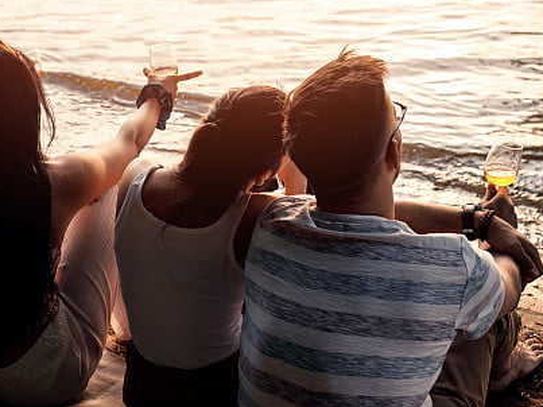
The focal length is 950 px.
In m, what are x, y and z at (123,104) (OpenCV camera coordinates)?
(-1.17, -0.78, 7.41)

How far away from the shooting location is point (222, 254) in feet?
8.62

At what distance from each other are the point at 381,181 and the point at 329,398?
0.54 metres

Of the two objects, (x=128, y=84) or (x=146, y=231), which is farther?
(x=128, y=84)

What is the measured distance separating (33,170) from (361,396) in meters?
1.13

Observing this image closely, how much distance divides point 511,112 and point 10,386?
497 centimetres

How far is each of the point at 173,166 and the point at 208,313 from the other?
1.44ft

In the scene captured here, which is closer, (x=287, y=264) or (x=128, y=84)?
(x=287, y=264)

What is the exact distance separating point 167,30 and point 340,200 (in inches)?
292

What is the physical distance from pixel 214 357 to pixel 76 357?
1.70 feet

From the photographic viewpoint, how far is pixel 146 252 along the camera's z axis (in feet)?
8.83

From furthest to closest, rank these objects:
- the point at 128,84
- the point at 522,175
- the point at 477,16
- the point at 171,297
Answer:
the point at 477,16 → the point at 128,84 → the point at 522,175 → the point at 171,297

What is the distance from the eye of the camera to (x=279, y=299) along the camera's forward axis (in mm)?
2354

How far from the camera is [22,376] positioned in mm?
3018

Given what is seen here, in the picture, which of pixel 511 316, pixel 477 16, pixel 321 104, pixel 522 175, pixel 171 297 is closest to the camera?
pixel 321 104

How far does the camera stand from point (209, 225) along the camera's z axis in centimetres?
259

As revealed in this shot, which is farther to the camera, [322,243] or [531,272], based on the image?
[531,272]

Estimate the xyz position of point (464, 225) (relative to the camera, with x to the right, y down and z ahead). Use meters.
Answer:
(0.58, 0.07, 2.98)

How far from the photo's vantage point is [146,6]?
1031 cm

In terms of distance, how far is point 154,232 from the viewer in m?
2.65

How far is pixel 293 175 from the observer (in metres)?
3.51

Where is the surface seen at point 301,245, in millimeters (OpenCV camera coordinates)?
(71, 103, 2327)

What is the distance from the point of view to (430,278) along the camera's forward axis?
225 centimetres
